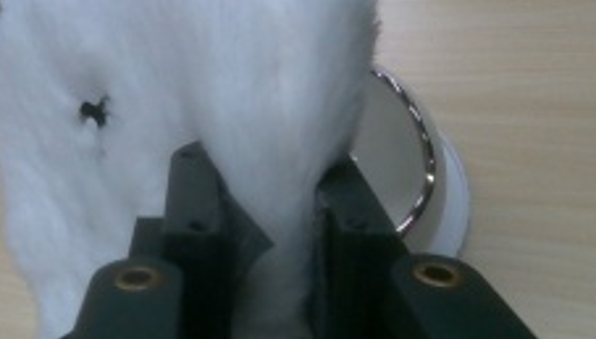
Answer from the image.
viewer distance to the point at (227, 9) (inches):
3.4
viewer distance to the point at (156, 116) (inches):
4.0
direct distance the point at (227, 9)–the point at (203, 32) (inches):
0.2
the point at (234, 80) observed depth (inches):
3.5
